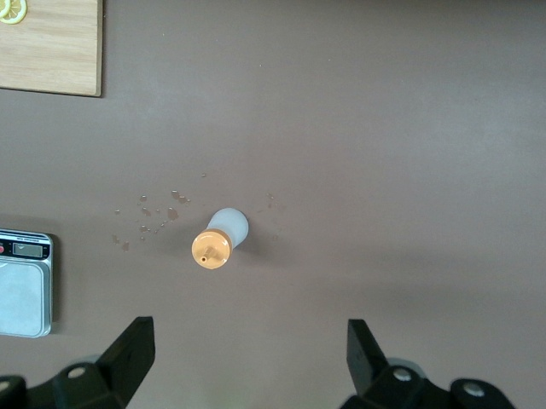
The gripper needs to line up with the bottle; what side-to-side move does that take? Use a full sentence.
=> The arm's lateral step to align the jaws with the bottle is 2 in left.
